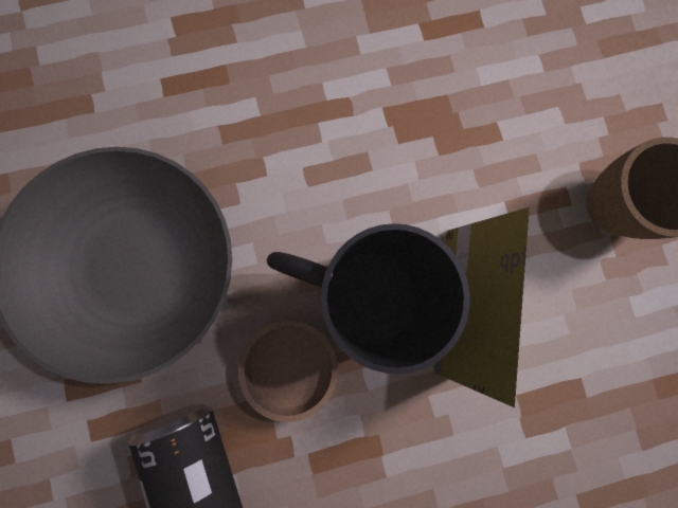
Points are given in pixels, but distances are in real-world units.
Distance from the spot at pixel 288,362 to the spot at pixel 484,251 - 0.158 m
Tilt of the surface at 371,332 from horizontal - 0 degrees
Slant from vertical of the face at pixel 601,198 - 10 degrees
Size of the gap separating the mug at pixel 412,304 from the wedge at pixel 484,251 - 0.017 m
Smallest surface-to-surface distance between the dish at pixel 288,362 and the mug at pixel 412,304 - 0.006 m
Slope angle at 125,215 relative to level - 3 degrees
